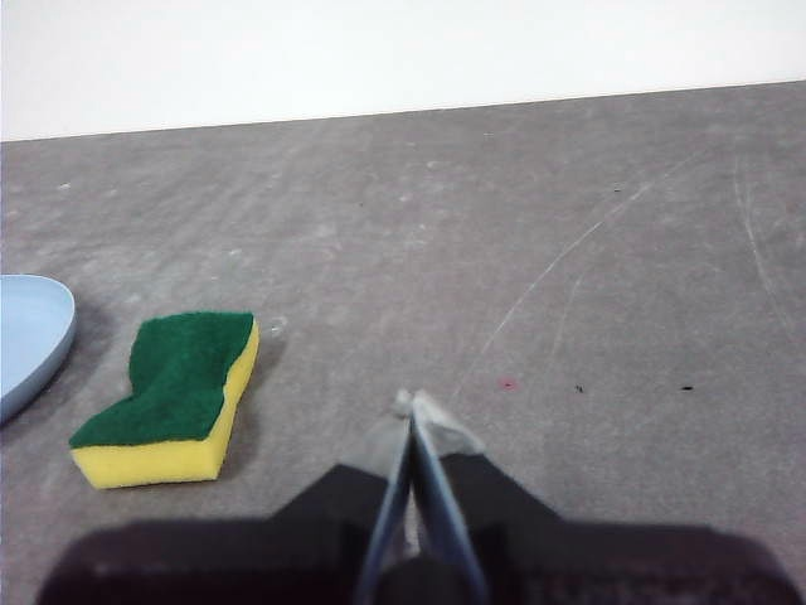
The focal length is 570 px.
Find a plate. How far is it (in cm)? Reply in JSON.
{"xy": [38, 305], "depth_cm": 40.3}
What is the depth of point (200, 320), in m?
0.326
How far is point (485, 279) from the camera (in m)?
0.398
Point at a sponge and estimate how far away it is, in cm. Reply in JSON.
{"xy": [166, 434], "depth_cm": 26.1}
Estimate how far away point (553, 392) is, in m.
0.301
